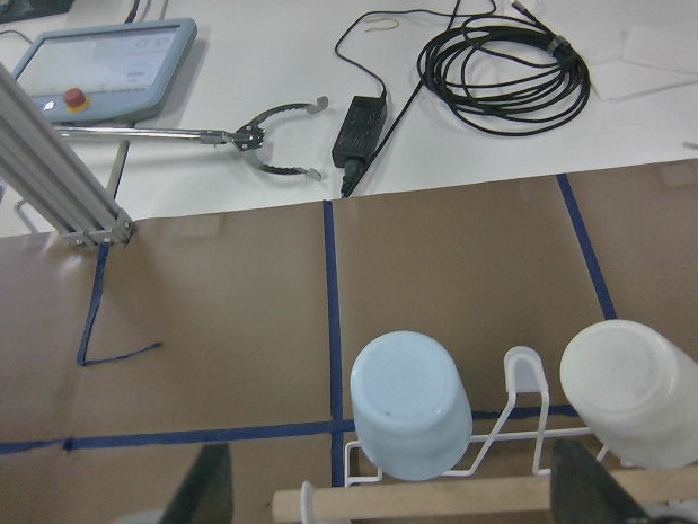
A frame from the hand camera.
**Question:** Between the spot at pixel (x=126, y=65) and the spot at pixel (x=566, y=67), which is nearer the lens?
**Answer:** the spot at pixel (x=566, y=67)

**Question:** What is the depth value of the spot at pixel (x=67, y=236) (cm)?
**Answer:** 54.0 cm

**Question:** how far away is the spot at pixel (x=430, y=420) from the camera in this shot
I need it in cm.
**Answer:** 28.2 cm

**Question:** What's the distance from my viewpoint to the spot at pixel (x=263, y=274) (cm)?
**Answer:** 51.3 cm

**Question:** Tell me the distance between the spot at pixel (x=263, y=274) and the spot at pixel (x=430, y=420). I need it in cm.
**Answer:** 27.3 cm

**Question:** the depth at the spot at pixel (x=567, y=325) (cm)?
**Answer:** 44.3 cm

